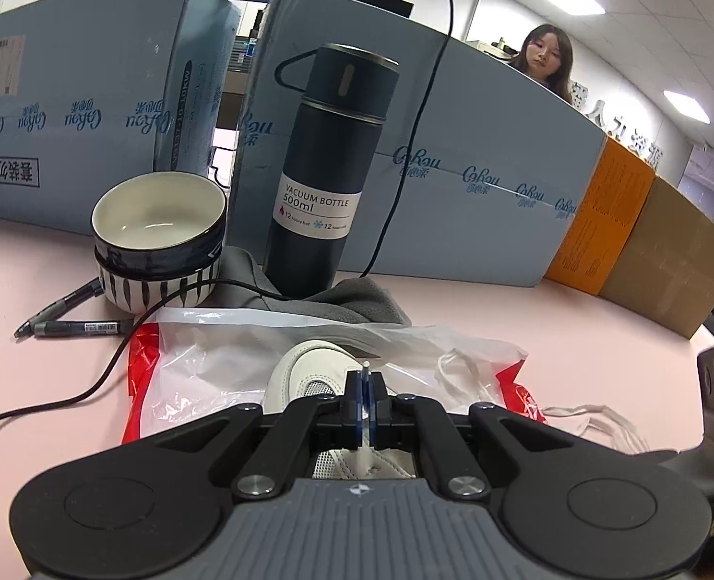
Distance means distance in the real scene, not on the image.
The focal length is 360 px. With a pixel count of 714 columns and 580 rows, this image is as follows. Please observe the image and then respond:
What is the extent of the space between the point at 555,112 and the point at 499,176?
0.120 metres

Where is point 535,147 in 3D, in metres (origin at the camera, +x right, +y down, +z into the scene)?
(0.220, -0.177, 0.381)

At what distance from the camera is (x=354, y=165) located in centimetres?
25.3

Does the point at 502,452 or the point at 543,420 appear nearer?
the point at 502,452

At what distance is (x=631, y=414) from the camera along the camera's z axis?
1.043 feet

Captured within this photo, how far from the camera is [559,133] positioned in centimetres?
37.9

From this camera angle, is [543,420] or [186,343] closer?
[186,343]

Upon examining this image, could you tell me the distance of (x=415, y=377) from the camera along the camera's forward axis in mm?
261

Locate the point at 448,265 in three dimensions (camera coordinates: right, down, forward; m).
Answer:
(0.117, -0.032, 0.452)

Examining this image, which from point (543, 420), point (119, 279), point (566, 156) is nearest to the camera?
point (119, 279)

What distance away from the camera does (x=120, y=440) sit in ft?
0.555

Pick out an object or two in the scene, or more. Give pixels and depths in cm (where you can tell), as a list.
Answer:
- dark vacuum bottle (326, 174): 25.1 cm
- grey cloth (340, 303): 28.6 cm
- black cable (95, 385)
- pink table (575, 327): 46.8 cm

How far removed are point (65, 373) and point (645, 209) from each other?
854 mm

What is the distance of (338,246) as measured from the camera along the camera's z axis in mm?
294

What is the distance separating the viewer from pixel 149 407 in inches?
7.11

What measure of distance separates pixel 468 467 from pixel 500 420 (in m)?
0.030

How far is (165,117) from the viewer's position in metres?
0.274

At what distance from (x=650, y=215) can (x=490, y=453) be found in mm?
723
